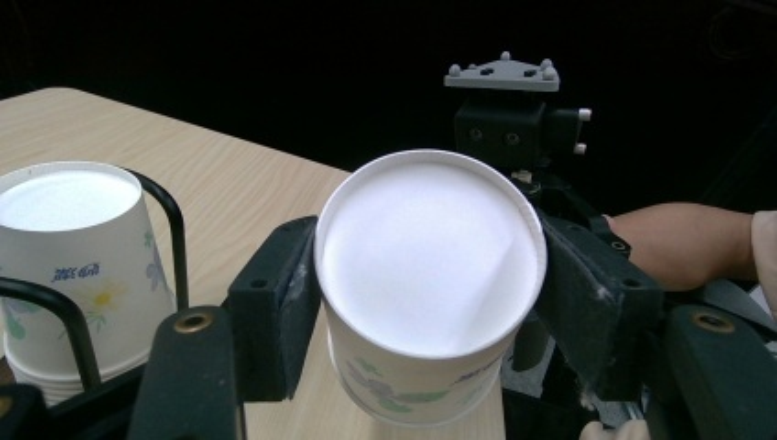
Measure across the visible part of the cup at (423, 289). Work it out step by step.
Physical span: about 4.4 cm
Edge pixels: (321, 289), (539, 289)
Apparent span = 539 - 321 = 218 px
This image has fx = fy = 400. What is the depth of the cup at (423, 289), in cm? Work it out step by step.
Distance from the camera = focal length * physical span / apparent span = 400 * 4.4 / 218 = 8.1 cm
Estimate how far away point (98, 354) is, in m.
0.179
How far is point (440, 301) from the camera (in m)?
0.083
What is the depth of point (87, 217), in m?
0.156
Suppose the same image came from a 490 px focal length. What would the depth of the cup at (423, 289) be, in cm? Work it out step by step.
Distance from the camera = focal length * physical span / apparent span = 490 * 4.4 / 218 = 9.9 cm
